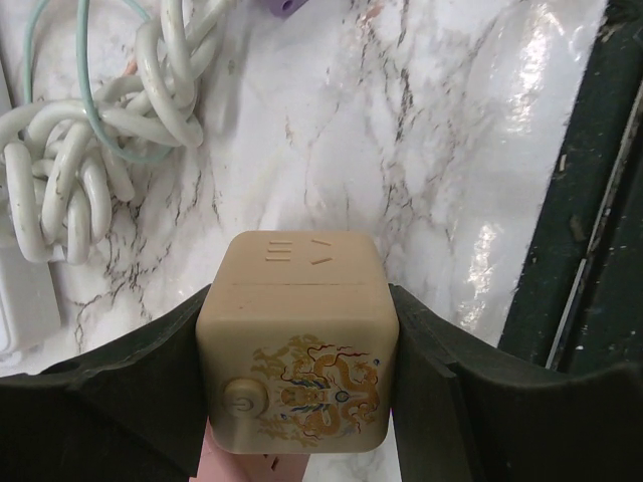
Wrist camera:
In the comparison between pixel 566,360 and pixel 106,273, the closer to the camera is pixel 566,360.
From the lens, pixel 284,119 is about 18.1 centimetres away.
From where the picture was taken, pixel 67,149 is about 14.6 centimetres away.
